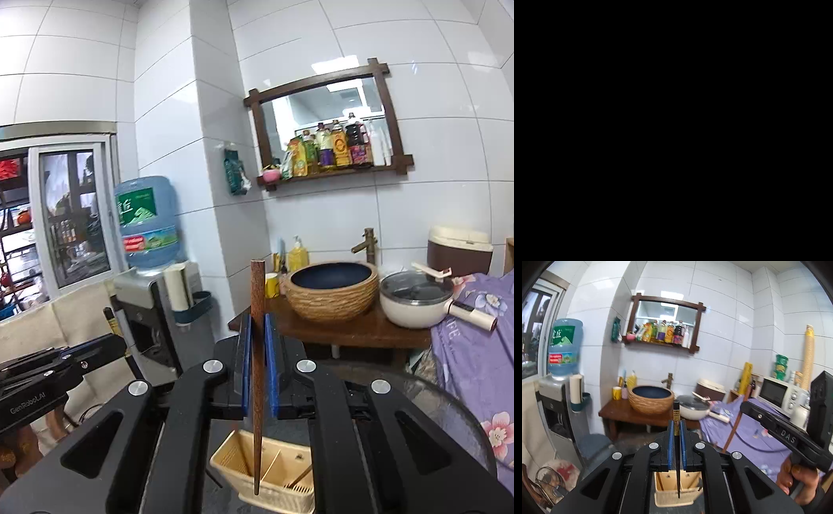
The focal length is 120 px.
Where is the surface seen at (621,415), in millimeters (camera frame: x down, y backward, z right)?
(172, -791, -409)

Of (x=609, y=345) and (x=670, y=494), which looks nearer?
(x=670, y=494)

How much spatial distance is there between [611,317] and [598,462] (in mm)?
939

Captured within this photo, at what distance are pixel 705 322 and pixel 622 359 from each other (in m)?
0.953

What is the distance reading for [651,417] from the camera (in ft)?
2.810

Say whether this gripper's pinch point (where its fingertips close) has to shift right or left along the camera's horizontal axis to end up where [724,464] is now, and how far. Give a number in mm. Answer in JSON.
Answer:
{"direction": "right", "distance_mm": 31}

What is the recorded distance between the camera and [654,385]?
122.3 centimetres

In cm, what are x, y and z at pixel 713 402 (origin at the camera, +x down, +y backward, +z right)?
(9.7, -103.1, 32.3)

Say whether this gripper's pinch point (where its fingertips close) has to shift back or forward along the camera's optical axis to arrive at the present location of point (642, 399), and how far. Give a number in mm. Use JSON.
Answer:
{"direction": "forward", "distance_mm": 673}

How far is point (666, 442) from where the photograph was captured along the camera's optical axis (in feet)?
0.287

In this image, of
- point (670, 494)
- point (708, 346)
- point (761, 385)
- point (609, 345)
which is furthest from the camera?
point (708, 346)

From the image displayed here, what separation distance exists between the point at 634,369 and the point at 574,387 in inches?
26.65

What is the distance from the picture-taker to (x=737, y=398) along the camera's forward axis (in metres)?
1.238

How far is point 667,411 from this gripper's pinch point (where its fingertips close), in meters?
0.874

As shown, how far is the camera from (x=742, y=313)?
107.8 cm

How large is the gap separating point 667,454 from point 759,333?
1574 mm

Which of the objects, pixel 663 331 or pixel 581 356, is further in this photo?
pixel 663 331

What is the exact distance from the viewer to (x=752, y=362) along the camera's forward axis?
1198 millimetres

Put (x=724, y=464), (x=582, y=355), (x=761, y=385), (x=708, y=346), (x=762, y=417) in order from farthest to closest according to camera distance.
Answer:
1. (x=708, y=346)
2. (x=761, y=385)
3. (x=582, y=355)
4. (x=762, y=417)
5. (x=724, y=464)

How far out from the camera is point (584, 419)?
2.509 ft

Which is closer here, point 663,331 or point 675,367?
point 663,331

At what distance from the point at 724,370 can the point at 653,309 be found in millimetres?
1020

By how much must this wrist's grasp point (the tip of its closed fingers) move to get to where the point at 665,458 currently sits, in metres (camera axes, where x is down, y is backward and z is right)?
(0.011, 0.059, -0.008)

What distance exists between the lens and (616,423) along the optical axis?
856 millimetres

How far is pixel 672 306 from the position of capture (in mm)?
1003

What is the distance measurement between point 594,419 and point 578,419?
16.6 centimetres

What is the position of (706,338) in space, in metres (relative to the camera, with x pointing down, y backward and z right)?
(-0.566, -1.147, 0.311)
